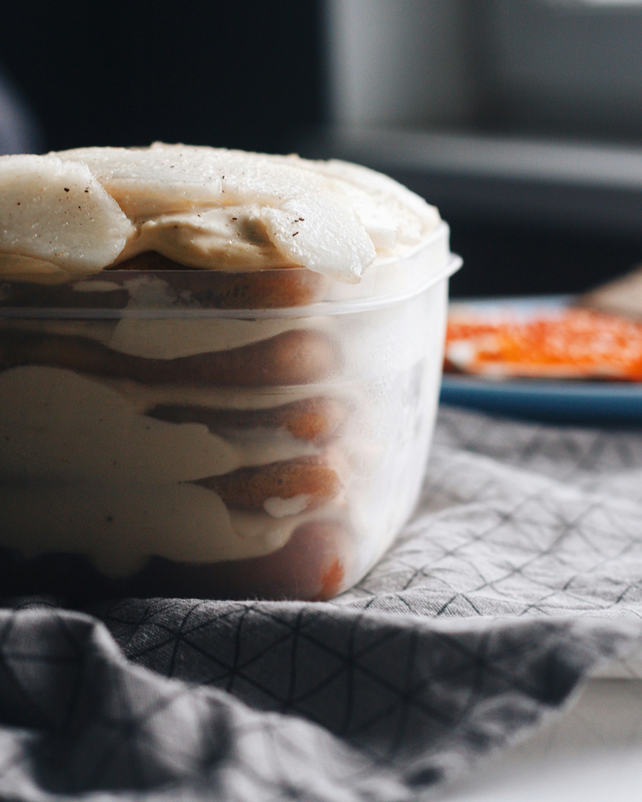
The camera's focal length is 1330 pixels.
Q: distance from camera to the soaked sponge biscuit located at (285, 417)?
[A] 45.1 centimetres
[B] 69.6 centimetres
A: [A]
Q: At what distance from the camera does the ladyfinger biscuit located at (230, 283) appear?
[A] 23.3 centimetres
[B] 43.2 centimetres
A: [B]
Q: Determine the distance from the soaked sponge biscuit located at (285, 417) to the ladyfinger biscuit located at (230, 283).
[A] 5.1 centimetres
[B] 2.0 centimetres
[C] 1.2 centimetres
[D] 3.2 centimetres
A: [A]
